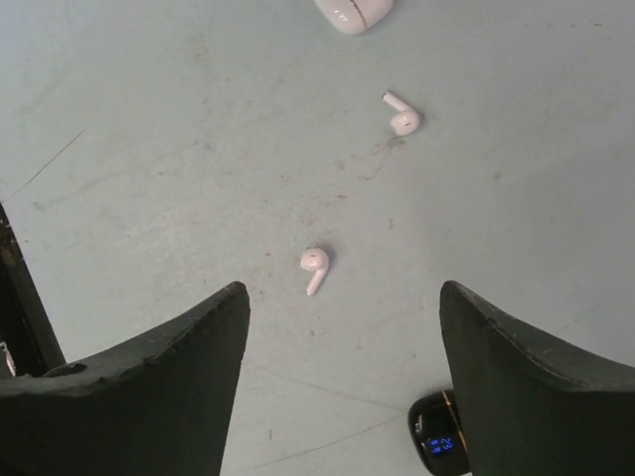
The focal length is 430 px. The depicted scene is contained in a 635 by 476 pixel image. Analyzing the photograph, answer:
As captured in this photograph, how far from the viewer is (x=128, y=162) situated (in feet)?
0.979

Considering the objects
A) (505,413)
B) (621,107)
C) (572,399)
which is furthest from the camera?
(621,107)

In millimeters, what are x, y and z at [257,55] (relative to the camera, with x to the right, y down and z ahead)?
(-40, -122, 289)

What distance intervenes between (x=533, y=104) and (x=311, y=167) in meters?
0.153

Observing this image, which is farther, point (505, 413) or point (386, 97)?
point (386, 97)

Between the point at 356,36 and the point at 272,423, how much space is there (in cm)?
26.6

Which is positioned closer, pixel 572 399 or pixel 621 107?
pixel 572 399

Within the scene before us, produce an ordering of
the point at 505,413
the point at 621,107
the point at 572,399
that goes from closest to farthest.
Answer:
the point at 572,399
the point at 505,413
the point at 621,107

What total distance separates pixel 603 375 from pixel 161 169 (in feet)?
0.932

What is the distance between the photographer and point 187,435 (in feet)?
0.311

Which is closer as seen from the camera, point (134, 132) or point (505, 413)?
point (505, 413)

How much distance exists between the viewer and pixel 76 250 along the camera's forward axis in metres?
0.303

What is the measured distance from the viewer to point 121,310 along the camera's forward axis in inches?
11.86

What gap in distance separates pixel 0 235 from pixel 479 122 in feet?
1.128

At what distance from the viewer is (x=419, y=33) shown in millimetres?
280

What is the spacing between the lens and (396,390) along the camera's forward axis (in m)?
0.286

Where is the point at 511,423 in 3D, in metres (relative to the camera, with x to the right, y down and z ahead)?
(0.038, 0.037, 0.082)

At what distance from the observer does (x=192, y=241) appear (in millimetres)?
296

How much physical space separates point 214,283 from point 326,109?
0.139 m

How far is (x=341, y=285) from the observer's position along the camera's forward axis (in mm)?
288

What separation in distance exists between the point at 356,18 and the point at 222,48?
0.304ft

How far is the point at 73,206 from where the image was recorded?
0.302m

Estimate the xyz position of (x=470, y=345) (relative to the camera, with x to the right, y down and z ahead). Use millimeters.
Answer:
(40, 28, 108)
